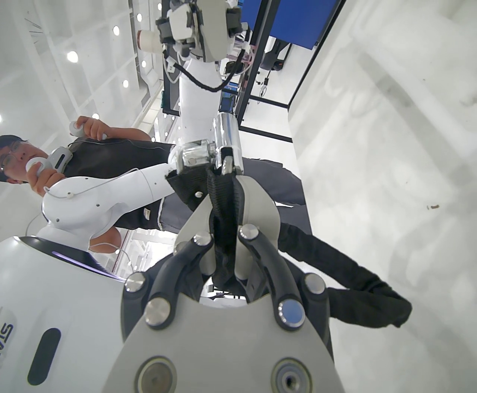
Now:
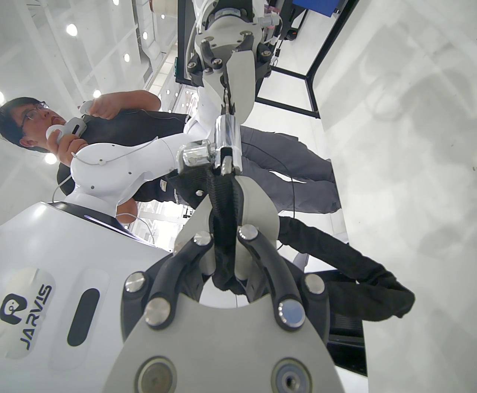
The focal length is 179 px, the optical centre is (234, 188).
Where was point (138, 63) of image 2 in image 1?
[136, 89]
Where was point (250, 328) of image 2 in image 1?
on the gripper
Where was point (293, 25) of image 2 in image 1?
[278, 57]
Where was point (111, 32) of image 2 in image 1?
[111, 60]
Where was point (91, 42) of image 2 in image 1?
[91, 69]
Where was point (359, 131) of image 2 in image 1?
[328, 164]
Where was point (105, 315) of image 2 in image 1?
[65, 355]
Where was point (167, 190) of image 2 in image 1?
[151, 218]
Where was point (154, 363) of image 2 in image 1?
on the gripper
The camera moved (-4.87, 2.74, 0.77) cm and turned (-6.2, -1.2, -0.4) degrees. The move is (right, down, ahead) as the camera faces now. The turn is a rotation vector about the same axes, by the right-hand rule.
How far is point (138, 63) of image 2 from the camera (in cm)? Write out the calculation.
In image 1: (136, 89)
Lens distortion: too large to triangulate
Depth ≈ 433.2 cm
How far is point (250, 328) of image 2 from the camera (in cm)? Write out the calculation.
In image 1: it moves with the camera, so can't triangulate
Depth ≈ 5.3 cm
